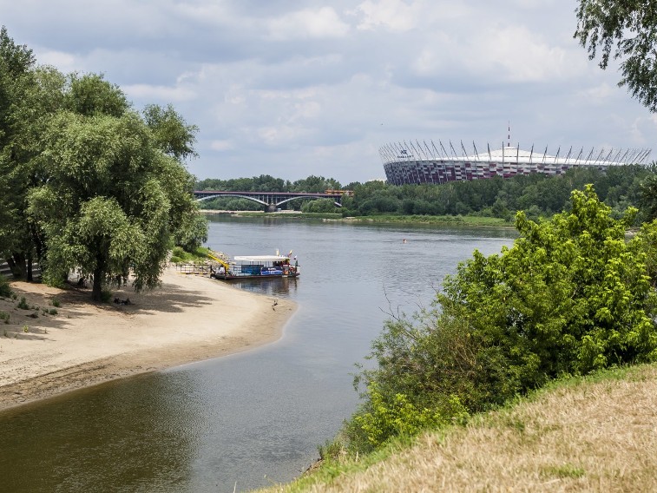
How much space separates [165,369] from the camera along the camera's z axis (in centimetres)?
3512

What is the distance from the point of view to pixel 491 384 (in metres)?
21.3

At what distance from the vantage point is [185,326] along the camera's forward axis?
43338mm

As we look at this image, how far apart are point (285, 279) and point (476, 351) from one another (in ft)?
184

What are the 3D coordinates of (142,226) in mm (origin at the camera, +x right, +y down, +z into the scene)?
(-11899, -1306, 44305)

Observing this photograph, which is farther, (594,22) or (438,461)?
(594,22)

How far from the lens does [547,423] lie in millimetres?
15128

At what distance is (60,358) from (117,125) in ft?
60.4

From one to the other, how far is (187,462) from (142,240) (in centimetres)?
2176

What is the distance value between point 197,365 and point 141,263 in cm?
1003

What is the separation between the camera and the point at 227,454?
2444 centimetres

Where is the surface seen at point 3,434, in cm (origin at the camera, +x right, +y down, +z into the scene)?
(-1180, 683, 2513)

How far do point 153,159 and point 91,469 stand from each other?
28960 millimetres

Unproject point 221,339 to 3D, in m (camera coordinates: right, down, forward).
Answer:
(-6.42, 5.61, 41.59)

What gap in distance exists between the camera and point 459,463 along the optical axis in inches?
508

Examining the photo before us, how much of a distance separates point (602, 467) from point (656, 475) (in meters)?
0.87

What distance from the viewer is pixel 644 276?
2210 centimetres

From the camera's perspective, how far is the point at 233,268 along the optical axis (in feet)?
256

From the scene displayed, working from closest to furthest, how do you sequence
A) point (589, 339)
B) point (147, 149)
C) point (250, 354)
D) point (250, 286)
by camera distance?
1. point (589, 339)
2. point (250, 354)
3. point (147, 149)
4. point (250, 286)

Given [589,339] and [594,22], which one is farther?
[594,22]

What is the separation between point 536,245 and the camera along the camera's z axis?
82.7 feet

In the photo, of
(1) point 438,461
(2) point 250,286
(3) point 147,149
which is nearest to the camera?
(1) point 438,461
